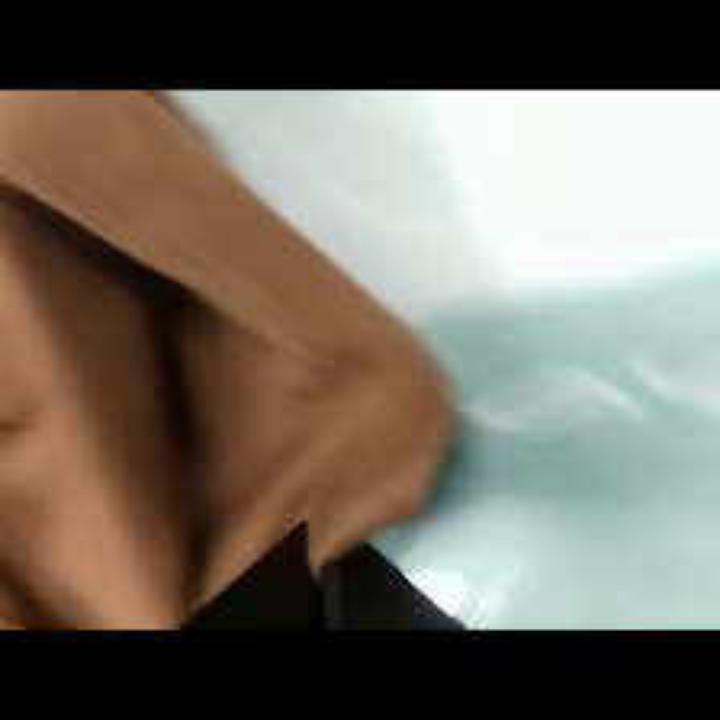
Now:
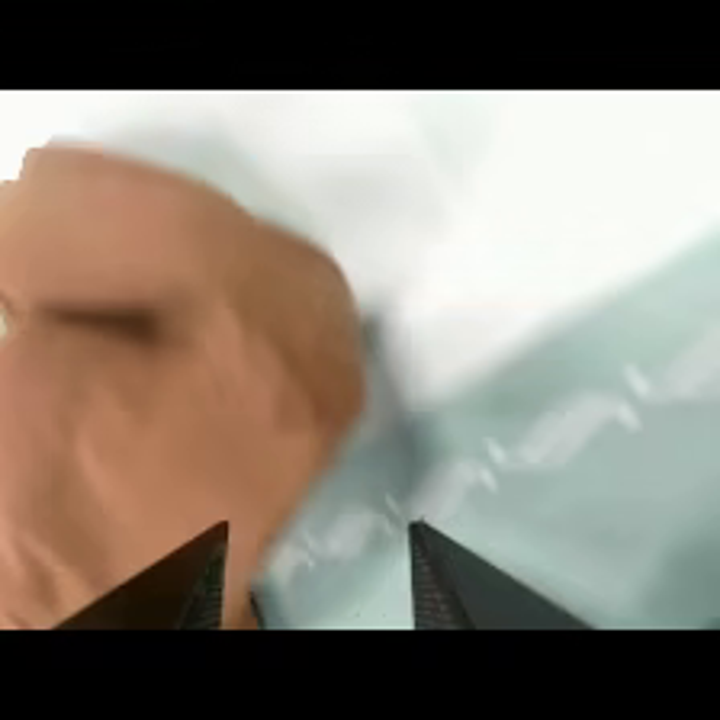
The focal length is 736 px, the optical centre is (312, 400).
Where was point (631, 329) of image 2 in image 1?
out of view
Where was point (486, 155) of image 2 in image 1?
out of view
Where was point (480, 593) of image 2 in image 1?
on the gripper
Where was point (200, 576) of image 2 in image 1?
on the gripper
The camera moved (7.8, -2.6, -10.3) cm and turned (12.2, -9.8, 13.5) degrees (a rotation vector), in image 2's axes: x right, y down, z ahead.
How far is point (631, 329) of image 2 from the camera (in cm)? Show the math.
Match in image 1: out of view, so can't triangulate
Estimated depth ~ 14.0 cm
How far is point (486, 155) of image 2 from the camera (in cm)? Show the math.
Match in image 1: out of view, so can't triangulate
Estimated depth ~ 14.4 cm
